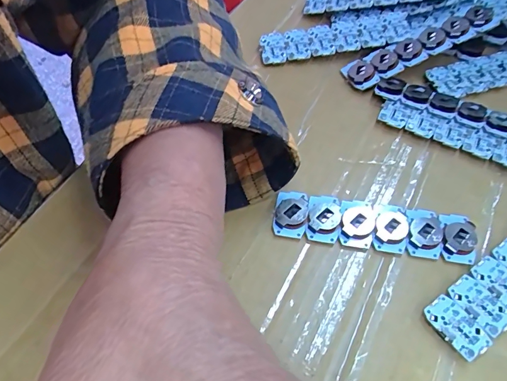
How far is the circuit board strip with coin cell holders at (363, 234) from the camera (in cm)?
21.5
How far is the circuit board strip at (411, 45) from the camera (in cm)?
27.6
